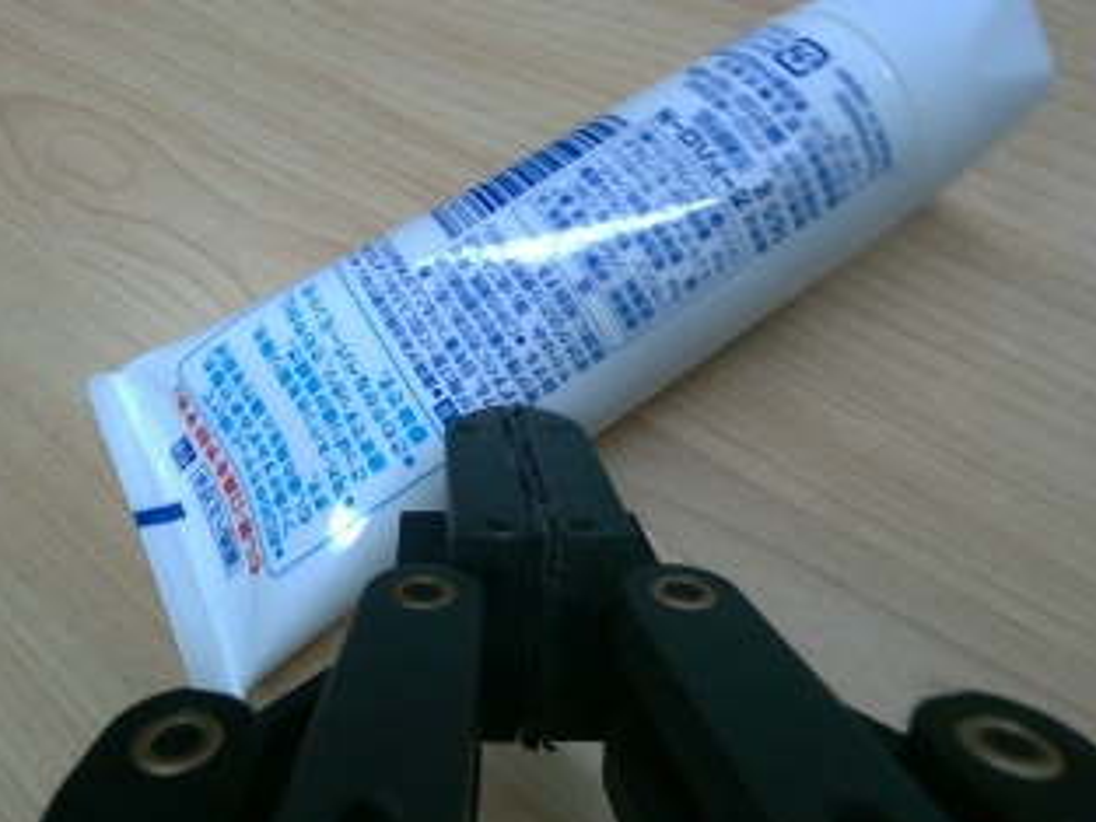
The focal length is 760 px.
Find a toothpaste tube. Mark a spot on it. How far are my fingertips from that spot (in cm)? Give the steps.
Where the fingertips would meet: at (503, 478), depth ≈ 11.2 cm
Toothpaste tube: at (544, 334), depth ≈ 11.5 cm
Forward = object depth − fingertip depth = 11.5 − 11.2 = 0.3 cm
Right of the fingertips ≈ 0.6 cm
Down from the fingertips ≈ -2.1 cm
Distance = √(forward² + right² + down²) = √(0.3² + 0.6² + (-2.1)²) = 2.2 cm
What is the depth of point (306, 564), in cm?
10.3
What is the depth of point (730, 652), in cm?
6.3
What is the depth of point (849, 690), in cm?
10.9
